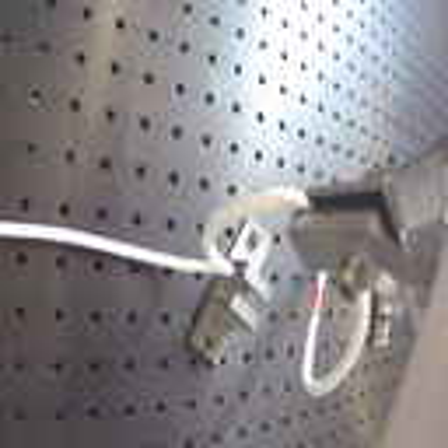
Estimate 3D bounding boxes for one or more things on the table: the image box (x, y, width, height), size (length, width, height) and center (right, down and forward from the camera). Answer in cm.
1. metal bracket: [189, 217, 84, 147]; [8.8, 3.1, 2.9]; [1.3, 3.7, 26.8] cm

